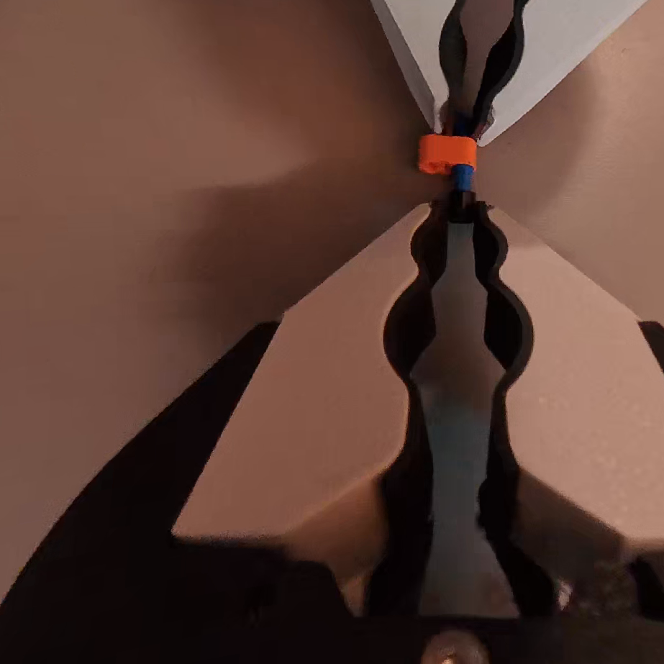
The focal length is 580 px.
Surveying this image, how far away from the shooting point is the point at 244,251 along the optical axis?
15.4 cm

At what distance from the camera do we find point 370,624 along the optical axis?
0.06 metres

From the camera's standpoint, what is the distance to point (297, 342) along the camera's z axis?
0.09 m

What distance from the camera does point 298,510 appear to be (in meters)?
0.07

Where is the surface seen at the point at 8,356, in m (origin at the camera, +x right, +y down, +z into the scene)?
(-0.071, 0.004, 0.158)

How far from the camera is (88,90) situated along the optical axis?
6.42 inches

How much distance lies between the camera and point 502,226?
114mm

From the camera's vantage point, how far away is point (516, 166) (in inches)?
5.83

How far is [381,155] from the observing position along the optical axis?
0.501ft

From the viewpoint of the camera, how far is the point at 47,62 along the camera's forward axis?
0.541 ft
